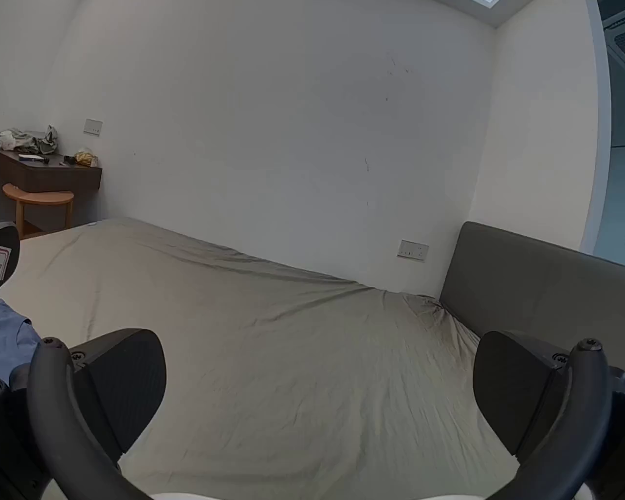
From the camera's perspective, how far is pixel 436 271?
1.55m

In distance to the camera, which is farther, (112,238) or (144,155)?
(144,155)

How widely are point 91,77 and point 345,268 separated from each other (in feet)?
7.14

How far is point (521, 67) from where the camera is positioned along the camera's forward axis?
982 millimetres

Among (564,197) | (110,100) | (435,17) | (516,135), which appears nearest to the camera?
(564,197)

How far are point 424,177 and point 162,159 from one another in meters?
1.52

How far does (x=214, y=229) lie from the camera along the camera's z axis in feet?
4.93

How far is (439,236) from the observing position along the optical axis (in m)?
1.50

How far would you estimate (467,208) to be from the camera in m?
1.46

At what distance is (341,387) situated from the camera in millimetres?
695

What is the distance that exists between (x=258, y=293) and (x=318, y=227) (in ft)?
1.78

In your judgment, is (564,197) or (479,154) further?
(479,154)

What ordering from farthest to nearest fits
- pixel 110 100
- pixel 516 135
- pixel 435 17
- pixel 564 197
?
pixel 110 100
pixel 435 17
pixel 516 135
pixel 564 197

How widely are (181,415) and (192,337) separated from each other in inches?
11.22

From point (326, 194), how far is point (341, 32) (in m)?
0.96

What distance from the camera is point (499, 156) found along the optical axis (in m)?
1.22

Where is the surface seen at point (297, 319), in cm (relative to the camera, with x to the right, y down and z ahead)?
(-5.7, 25.8, 100.7)

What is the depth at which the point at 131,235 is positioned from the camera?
123.3 centimetres

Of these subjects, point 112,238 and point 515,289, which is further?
point 112,238

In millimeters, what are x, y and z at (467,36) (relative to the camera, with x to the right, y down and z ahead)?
(992, -1303, 1192)

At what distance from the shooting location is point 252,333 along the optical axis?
33.16 inches

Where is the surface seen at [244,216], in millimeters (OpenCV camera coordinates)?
(-375, -176, 1484)

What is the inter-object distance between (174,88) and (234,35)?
0.47 m
